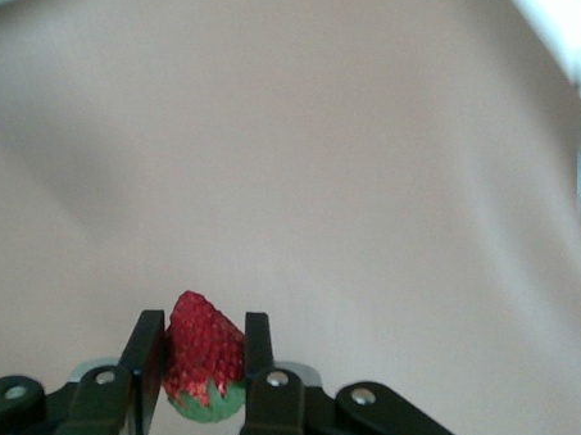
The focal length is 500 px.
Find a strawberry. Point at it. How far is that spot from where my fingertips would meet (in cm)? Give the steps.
Where the fingertips would meet: at (203, 360), depth ≈ 16.4 cm
Strawberry: at (203, 379), depth ≈ 13.9 cm
Ahead = object depth - fingertip depth = 13.9 - 16.4 = -2.5 cm
Right of the fingertips ≈ 0.1 cm
Down from the fingertips ≈ -0.4 cm
Total distance = √(ahead² + right² + down²) = √((-2.5)² + 0.1² + (-0.4)²) = 2.5 cm
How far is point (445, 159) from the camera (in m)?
0.337
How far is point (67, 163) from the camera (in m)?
0.289
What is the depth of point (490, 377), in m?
0.347
